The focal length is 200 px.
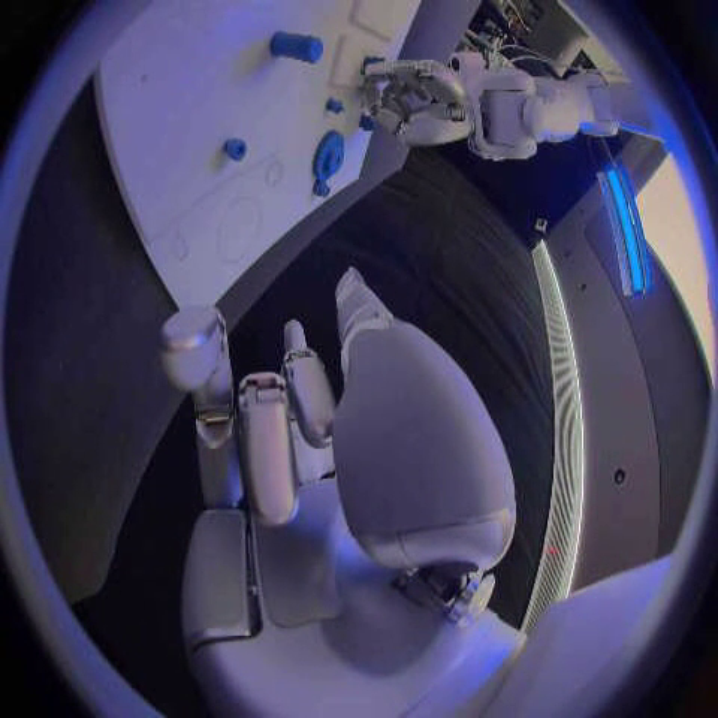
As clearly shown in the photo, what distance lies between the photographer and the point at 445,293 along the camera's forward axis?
1009mm

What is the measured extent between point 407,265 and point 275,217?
35.90 inches

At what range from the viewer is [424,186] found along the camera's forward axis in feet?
4.571

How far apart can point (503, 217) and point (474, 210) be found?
2.055 feet

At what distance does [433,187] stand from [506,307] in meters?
1.026

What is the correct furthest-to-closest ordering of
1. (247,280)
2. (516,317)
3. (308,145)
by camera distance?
(516,317)
(247,280)
(308,145)

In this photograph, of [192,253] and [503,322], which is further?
[503,322]

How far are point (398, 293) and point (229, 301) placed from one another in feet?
2.685

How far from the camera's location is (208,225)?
0.135 metres

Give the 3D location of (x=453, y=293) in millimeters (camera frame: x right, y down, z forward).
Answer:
(565, -294, 1027)

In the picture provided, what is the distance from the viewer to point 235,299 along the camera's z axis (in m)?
0.250

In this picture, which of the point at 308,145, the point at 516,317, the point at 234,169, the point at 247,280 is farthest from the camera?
the point at 516,317

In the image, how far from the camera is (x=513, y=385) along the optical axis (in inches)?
36.45

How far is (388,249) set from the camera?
1.016 metres

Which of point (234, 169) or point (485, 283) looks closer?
point (234, 169)

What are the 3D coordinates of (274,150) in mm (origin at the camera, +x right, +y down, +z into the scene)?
(-80, -169, 151)

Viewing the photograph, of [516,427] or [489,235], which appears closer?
[516,427]

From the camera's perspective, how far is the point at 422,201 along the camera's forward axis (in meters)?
1.291

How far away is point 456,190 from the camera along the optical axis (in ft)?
5.154

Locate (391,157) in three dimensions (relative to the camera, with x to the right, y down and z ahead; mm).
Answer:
(110, -473, 471)

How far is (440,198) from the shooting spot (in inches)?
54.88

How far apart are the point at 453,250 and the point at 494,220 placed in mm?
1076

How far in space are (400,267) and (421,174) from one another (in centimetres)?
113.2
